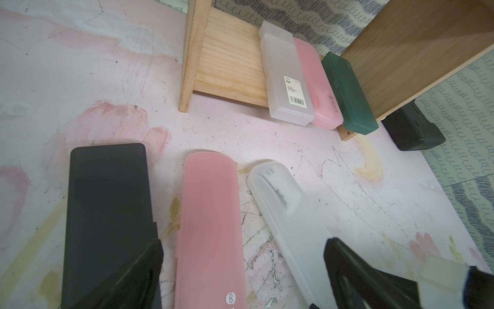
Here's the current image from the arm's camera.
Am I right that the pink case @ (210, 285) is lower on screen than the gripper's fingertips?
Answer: yes
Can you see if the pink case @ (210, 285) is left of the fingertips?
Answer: yes
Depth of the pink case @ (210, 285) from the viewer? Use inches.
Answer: about 7.1 inches
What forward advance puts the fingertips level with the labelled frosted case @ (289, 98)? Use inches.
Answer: about 8.1 inches
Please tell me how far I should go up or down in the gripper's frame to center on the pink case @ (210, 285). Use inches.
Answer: 4.4 inches down
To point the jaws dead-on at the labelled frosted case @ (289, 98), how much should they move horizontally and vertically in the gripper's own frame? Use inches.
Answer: 2.7 inches right, 1.4 inches up
